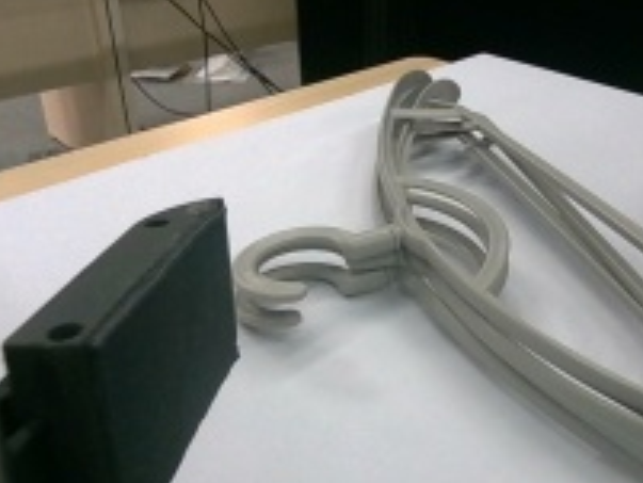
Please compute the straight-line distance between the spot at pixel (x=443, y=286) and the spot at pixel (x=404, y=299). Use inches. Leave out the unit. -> 1.3
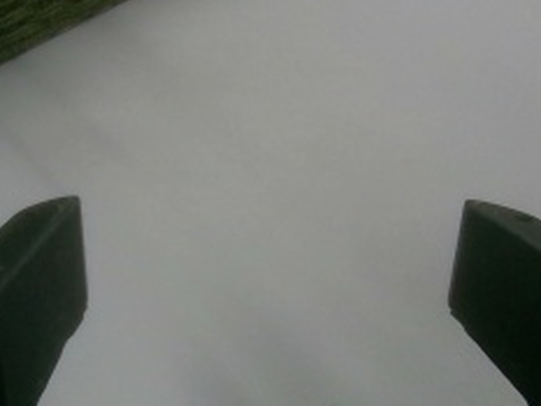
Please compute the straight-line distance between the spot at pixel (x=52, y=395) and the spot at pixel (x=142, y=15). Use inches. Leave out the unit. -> 10.7
